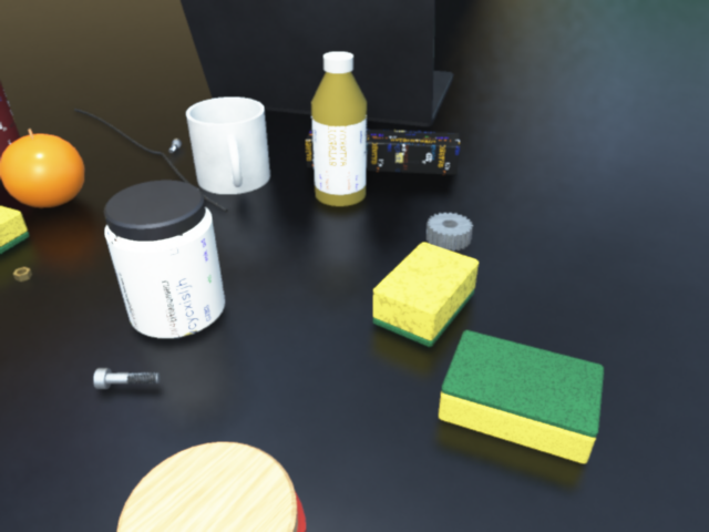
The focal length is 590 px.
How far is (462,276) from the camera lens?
19.62 inches

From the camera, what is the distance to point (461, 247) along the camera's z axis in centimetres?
60.1

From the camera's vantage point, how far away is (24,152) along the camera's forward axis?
621mm

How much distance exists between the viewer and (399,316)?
0.483 m

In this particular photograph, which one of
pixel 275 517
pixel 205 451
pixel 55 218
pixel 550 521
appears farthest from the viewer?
pixel 55 218

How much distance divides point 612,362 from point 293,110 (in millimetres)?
617

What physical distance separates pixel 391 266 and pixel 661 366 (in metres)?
0.247

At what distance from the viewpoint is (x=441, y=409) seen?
413mm

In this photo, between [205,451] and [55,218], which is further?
[55,218]

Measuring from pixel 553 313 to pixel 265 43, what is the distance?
0.553 meters

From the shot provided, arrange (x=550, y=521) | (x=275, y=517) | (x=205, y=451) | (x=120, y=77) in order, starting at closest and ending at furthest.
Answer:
(x=275, y=517) < (x=205, y=451) < (x=550, y=521) < (x=120, y=77)

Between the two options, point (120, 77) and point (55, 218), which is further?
point (120, 77)

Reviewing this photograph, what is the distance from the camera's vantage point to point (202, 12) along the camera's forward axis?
0.809 m

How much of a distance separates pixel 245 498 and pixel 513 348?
0.240 metres

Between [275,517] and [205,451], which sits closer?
[275,517]

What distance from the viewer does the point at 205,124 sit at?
649mm

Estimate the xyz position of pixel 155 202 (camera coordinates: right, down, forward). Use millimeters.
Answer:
(-153, -49, 454)

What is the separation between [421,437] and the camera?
0.408 meters

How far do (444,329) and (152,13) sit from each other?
51.86 inches

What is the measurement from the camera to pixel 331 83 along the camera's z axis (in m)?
0.607

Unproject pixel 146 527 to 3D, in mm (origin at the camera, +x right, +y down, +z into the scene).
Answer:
(-89, 112, 254)

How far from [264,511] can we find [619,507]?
23.3 cm

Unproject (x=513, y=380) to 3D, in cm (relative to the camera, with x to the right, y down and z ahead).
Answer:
(11.0, 7.9, 40.7)
